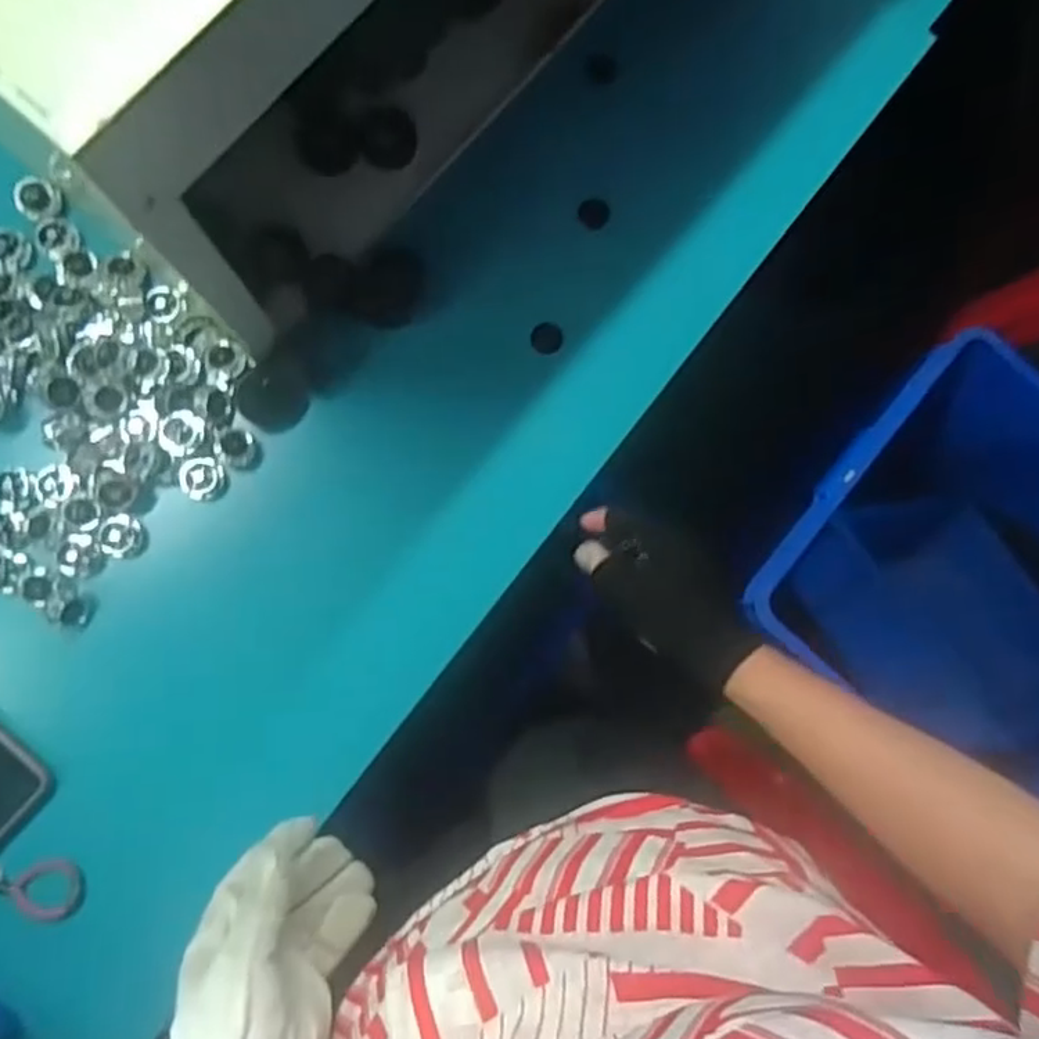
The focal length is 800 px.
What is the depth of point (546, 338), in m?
0.551
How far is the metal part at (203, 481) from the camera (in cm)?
51.2
